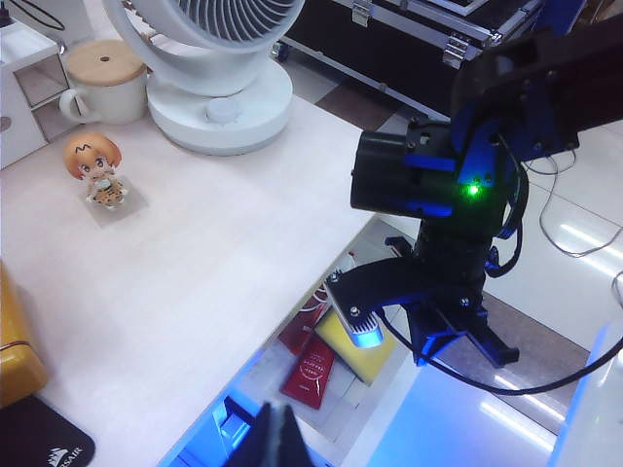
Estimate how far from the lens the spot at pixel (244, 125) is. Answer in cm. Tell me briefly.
Somewhere near 59.3 centimetres.
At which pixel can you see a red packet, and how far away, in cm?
(310, 374), 59.1 centimetres
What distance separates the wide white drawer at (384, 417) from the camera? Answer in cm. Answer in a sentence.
It's roughly 44.7 centimetres from the lens.
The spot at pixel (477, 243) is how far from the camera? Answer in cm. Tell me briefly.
Estimated at 33.5 centimetres.
